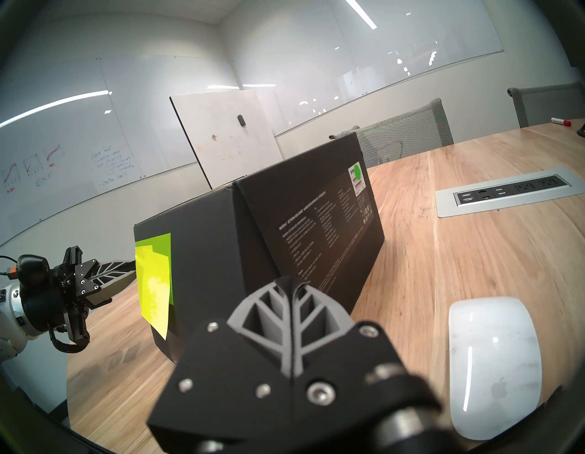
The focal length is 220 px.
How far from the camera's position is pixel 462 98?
72.35 inches

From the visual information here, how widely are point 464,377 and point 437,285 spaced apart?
10.4 cm

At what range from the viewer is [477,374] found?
0.099 m

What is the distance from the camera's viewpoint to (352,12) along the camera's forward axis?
1945 millimetres

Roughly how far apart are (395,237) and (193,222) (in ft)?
0.877

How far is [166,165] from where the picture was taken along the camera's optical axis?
1.984m

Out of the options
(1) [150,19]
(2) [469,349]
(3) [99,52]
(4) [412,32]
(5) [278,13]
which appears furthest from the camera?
(5) [278,13]

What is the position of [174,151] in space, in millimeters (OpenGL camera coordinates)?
(-1113, 669, -2056)

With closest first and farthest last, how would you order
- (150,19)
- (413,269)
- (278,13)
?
1. (413,269)
2. (150,19)
3. (278,13)

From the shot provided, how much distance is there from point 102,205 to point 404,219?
2044mm

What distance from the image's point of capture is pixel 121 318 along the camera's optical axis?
0.408m

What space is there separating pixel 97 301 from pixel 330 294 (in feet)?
0.961

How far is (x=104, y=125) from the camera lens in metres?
1.577

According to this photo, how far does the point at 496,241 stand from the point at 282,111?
3.006m

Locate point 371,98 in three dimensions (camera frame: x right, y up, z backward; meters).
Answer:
(0.884, 1.316, -2.276)

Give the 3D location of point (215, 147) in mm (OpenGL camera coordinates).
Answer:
(-738, 734, -2158)

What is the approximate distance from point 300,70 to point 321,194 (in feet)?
9.484

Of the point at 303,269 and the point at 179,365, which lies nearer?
the point at 179,365

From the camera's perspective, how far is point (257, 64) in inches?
106.05

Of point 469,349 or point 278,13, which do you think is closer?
point 469,349

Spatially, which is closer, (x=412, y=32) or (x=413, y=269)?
(x=413, y=269)

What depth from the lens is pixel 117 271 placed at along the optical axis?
0.263 meters

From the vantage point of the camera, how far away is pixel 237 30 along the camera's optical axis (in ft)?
8.535
